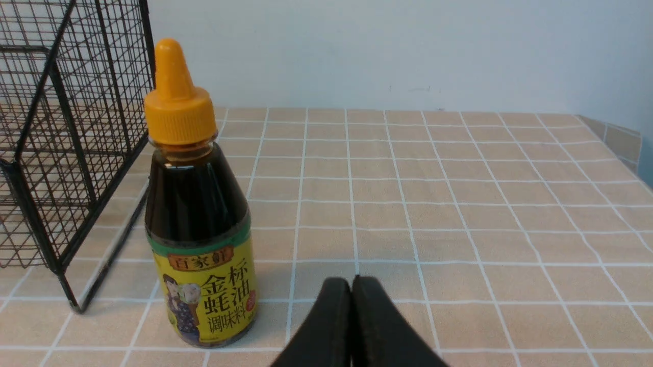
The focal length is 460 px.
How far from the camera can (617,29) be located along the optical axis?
0.537 m

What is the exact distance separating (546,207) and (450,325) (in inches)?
7.19

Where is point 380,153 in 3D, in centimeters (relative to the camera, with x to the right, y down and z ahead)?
(4.9, -4.2, 50.7)

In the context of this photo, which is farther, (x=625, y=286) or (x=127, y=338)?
(x=625, y=286)

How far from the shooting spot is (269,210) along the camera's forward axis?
417 millimetres

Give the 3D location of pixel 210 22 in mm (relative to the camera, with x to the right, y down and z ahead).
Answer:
(-143, -194, 529)

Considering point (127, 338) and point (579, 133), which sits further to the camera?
point (579, 133)

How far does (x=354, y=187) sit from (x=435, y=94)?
0.210m

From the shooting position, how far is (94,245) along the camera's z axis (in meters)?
0.371

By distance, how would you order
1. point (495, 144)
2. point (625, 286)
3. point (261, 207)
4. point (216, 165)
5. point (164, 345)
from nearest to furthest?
point (216, 165) → point (164, 345) → point (625, 286) → point (261, 207) → point (495, 144)

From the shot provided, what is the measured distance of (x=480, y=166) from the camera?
0.489 meters

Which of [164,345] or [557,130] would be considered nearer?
[164,345]

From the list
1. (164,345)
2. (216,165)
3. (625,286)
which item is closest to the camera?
(216,165)

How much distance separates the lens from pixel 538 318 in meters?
0.321

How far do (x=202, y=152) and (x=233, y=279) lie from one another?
79mm

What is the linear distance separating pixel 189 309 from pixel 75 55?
0.409 m

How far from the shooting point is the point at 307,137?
0.533m

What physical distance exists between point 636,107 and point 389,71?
0.325 metres

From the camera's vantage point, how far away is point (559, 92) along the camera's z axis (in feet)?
1.919

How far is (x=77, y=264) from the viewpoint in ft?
1.156

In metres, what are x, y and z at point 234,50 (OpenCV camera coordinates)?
(-0.120, -0.168, 0.550)

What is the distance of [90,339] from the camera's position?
0.298m

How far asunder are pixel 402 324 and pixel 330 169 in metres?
0.390
